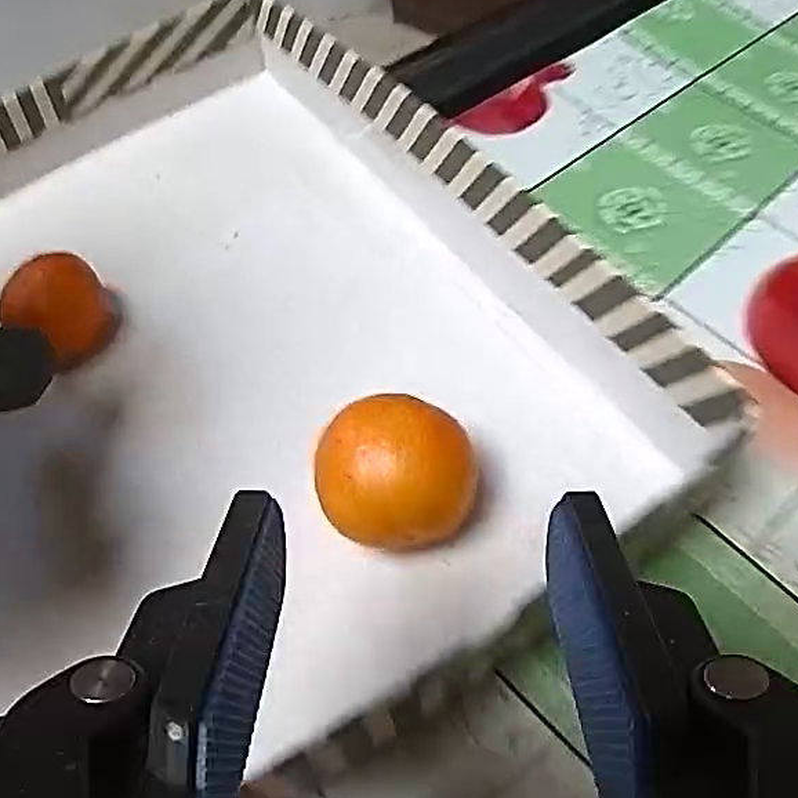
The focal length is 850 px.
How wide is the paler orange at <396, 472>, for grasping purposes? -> 35 millimeters
